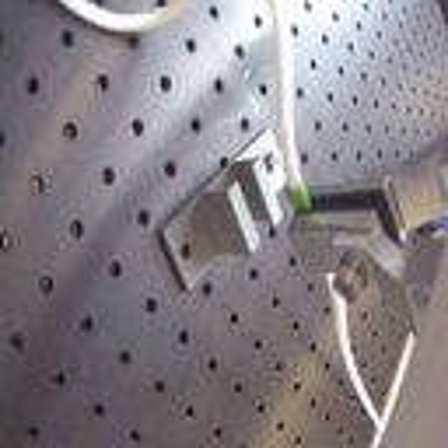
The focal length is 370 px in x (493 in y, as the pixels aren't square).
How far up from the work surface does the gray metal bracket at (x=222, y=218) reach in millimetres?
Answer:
29
